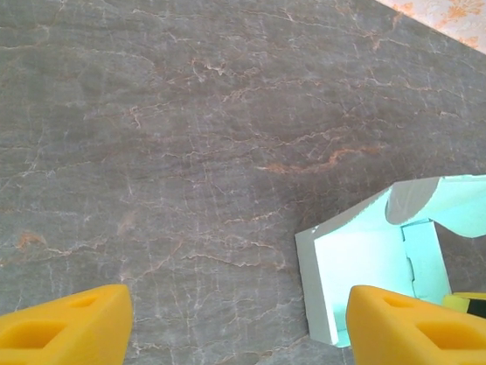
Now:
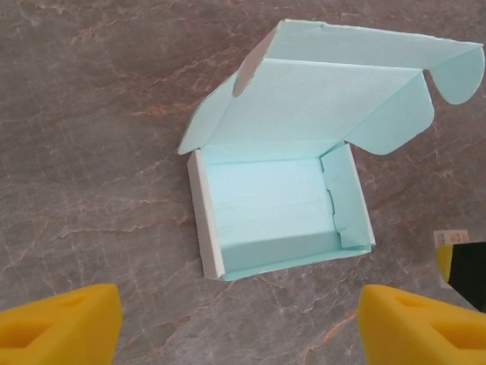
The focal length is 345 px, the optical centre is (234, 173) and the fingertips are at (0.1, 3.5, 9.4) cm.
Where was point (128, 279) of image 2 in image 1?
[231, 306]
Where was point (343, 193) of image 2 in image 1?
[425, 263]
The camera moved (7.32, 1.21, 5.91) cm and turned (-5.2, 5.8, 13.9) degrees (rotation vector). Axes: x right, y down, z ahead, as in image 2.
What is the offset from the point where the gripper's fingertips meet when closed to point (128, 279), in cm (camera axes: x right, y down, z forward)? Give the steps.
Match in image 1: (231, 306)
Lens distortion: small
With the camera's turn undone = (231, 306) rotated by (5.2, -5.8, -13.9) degrees = (224, 273)
Disparity in x = 224 - 128 = 96 px
Pixels from centre = 224 - 234 = -10 px
Depth = (focal length * move right - pixels from centre * move ahead) / disparity = (345 * 7.32 - (-10) * 5.91) / 96 = (2525.4 - (-59.1)) / 96 = 2584.5 / 96 = 26.9 cm
Right of the camera = (x - centre x) * depth / focal length = (128 - 234) * 26.9 / 345 = -8.3 cm
Down from the camera = (y - centre y) * depth / focal length = (279 - 173) * 26.9 / 345 = 8.3 cm
Offset = (right, down, depth) - fingertips = (-8.3, 8.3, 26.9) - (0.1, 3.5, 9.4) = (-8.4, 4.8, 17.5) cm
Would the fingertips close on that exact spot? no
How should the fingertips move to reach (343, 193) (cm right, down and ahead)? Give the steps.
Match in image 1: (425, 263)
Lens distortion: small
With the camera's turn undone = (425, 263) rotated by (5.2, -5.8, -13.9) degrees = (391, 186)
Disparity in x = 391 - 343 = 48 px
Pixels from centre = 391 - 234 = 157 px
Depth = (focal length * move right - pixels from centre * move ahead) / disparity = (345 * 7.32 - 157 * 5.91) / 48 = (2525.4 - 927.87) / 48 = 1597.53 / 48 = 33.3 cm
Right of the camera = (x - centre x) * depth / focal length = (343 - 234) * 33.3 / 345 = 10.5 cm
Down from the camera = (y - centre y) * depth / focal length = (193 - 173) * 33.3 / 345 = 1.9 cm
Offset = (right, down, depth) - fingertips = (10.5, 1.9, 33.3) - (0.1, 3.5, 9.4) = (10.4, -1.6, 23.9) cm
Would the fingertips close on that exact spot? no
